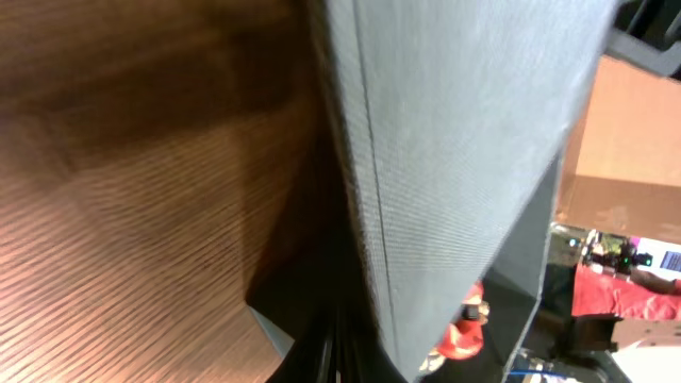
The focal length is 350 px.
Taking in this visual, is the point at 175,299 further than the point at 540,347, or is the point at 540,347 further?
the point at 540,347

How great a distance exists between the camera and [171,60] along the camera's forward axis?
110mm

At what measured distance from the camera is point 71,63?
0.09 metres

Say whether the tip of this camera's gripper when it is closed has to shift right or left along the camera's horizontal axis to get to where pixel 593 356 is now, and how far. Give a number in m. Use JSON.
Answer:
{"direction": "right", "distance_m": 0.324}

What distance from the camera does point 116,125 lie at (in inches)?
4.04

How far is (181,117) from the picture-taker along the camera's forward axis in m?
0.12

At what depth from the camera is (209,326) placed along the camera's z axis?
14.5 cm

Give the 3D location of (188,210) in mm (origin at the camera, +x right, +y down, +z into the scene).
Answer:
(-56, 6, 126)

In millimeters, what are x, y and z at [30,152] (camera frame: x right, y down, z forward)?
(-82, -11, 90)

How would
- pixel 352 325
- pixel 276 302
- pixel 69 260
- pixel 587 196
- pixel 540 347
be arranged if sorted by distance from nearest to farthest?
pixel 352 325, pixel 69 260, pixel 276 302, pixel 540 347, pixel 587 196

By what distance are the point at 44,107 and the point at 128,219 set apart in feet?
0.13

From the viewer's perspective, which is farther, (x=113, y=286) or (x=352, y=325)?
(x=113, y=286)

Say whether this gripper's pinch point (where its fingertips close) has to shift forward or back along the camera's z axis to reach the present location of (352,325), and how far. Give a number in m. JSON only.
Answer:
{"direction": "back", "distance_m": 0.020}

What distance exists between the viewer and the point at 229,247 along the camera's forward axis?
0.14m

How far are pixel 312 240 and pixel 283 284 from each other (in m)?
0.03

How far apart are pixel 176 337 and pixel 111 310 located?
0.097ft

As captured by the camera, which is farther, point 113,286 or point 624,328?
point 624,328

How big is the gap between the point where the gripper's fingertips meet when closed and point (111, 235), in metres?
0.08

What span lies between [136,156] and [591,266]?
2.05m

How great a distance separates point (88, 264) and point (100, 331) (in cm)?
2.5

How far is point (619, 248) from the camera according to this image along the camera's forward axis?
5.574ft

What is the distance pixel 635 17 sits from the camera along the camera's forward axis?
0.621ft

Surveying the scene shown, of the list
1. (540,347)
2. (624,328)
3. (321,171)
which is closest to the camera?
(321,171)

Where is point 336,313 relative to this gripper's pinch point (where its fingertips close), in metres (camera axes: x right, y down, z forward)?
(0.000, -0.004, -0.011)

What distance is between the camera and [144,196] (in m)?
0.11

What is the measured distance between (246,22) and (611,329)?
550mm

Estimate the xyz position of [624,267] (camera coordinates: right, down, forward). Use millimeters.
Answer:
(1370, 363, 1656)
